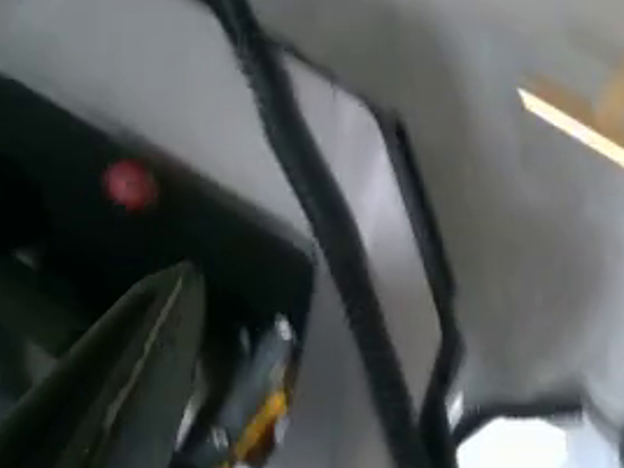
Roughly how far is the point at x=371, y=206 from the point at x=403, y=273 in the actual scene, in centimetres?
Answer:
~4.8 centimeters.
camera to the point at x=403, y=273 distance pls
I need it in centimetres.
Answer:
~48.3 centimeters.
Depth reading at the point at x=336, y=178, in centimetres?
Answer:
~48.5 centimeters.
Straight-line distance, the point at x=406, y=301 to the point at x=336, y=178, in centimetres?
Answer:
~9.0 centimeters.
Estimate depth: the point at x=334, y=175. I need it in centimetres.
Answer:
~48.5 centimeters.
Say the depth of the point at x=371, y=206. I need it in centimetres.
Answer:
~48.3 centimeters.
